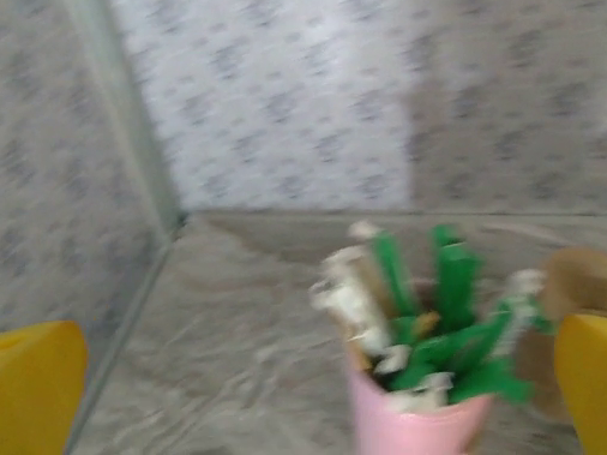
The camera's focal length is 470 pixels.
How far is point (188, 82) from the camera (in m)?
0.61
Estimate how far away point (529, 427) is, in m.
0.42
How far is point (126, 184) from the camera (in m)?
0.64
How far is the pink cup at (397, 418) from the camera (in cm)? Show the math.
Physical size ≈ 8.8 cm
Edges: (353, 409), (474, 435)
Size in the image = √((474 - 353)² + (435 - 409)²) = 124 px
Distance = focal length × physical size / size in the image = 470 × 8.8 / 124 = 33.4 cm
